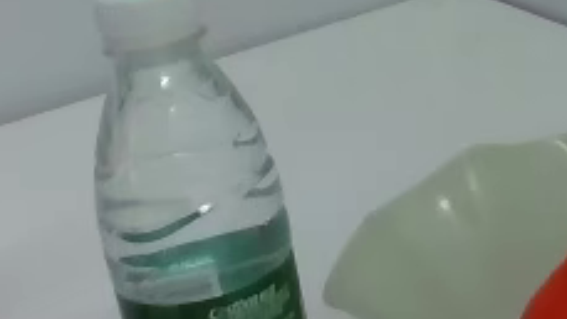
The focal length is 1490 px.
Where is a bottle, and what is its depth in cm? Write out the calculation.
Pixel: (201, 253)
Edges: (108, 264), (287, 226)
Span in the image = √((287 - 108)² + (264 - 226)²) = 183 px
Actual span ≈ 5.7 cm
Distance from the camera = focal length · actual span / span in the image = 1490 · 5.7 / 183 = 46.4 cm
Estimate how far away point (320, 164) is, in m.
0.763
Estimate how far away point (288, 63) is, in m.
0.927
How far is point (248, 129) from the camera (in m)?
0.474
